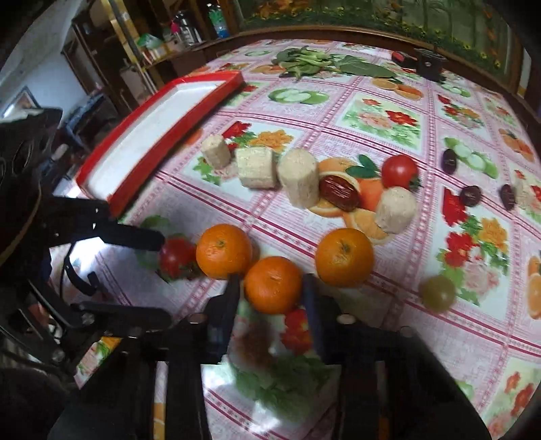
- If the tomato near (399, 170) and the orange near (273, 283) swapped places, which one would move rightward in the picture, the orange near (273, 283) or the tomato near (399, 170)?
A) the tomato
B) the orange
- B) the orange
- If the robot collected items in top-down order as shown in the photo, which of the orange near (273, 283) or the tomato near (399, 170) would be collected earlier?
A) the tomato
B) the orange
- A) the tomato
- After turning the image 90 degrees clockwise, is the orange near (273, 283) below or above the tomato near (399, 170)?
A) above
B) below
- A) above
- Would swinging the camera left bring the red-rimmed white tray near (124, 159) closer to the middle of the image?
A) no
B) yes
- B) yes
